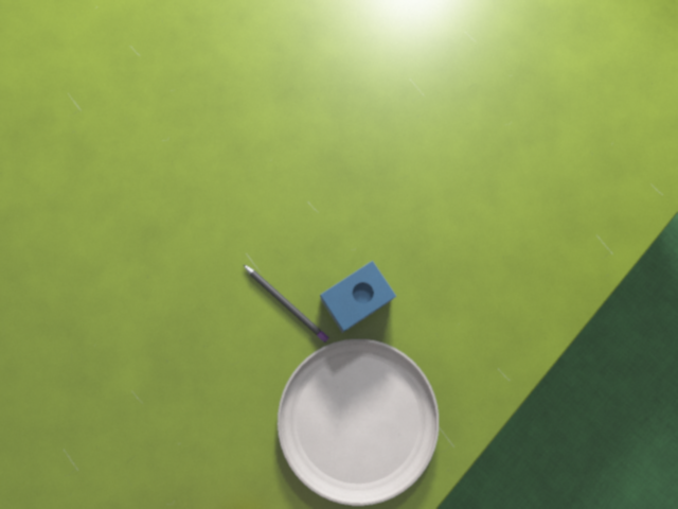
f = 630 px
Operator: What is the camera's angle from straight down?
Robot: ~10°.
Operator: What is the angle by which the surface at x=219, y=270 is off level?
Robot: ~0°.
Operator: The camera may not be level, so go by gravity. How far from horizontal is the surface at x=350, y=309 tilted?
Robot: ~0°.
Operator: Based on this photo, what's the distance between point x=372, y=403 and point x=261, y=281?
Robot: ~18.8 centimetres.
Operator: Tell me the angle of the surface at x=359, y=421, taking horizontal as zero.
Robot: ~0°.
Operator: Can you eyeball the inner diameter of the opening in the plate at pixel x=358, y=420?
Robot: ~17.3 centimetres.
